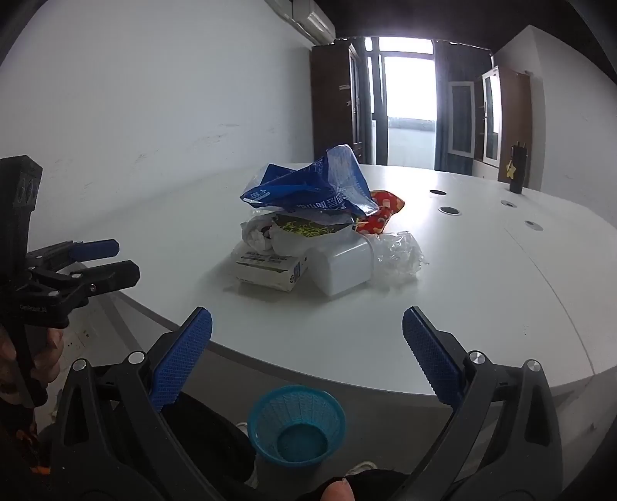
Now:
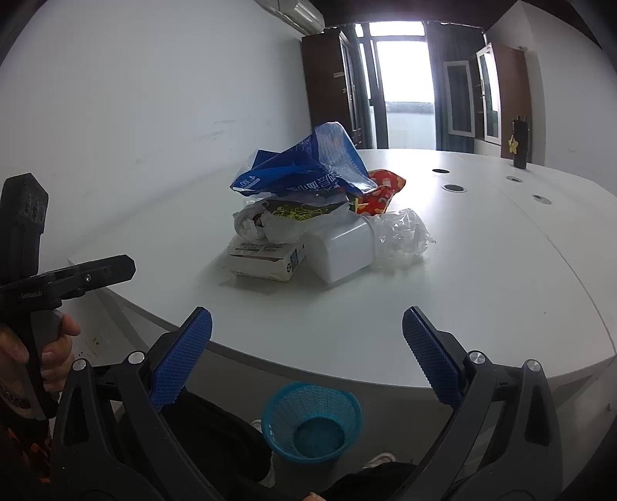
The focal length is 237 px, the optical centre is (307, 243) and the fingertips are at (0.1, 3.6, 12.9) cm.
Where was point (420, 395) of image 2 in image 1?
[412, 401]
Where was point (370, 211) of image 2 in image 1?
[369, 230]
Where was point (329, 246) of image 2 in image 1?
[332, 262]
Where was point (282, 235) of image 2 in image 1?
[289, 249]
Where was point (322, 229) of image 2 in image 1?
[326, 246]
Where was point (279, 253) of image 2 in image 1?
[284, 264]
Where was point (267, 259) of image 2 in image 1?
[273, 269]
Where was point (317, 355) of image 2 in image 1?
[314, 360]
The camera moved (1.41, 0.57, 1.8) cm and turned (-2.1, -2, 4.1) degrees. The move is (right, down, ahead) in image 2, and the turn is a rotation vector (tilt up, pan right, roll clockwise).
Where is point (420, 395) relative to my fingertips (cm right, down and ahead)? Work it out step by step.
Same point in image 1: (412, 401)
Lens distortion: too large to triangulate
Depth by eye ~ 12.9 cm
Right of the camera ~ 8.2 cm
Down from the camera ~ 10.9 cm
Offset = (right, down, depth) - fingertips = (8.2, 10.9, 12.9) - (0.1, 3.6, 12.9) = (8.1, 7.3, 0.0) cm
If I closed now, would that point be between the fingertips? no
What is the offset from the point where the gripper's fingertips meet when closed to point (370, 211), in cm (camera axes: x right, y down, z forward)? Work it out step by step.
Same point in image 1: (369, 230)
Lens distortion: small
With the camera's turn undone = (369, 230) rotated by (2.1, 2, -4.1) degrees = (377, 216)
Disparity in x = 377 - 370 = 7 px, too small to triangulate
Depth by eye ~ 35.2 cm
Right of the camera ~ 9.7 cm
Down from the camera ~ -4.8 cm
Offset = (right, down, depth) - fingertips = (9.7, -4.8, 35.2) - (0.1, 3.6, 12.9) = (9.6, -8.4, 22.3) cm
If I closed now, would that point be between the fingertips? no
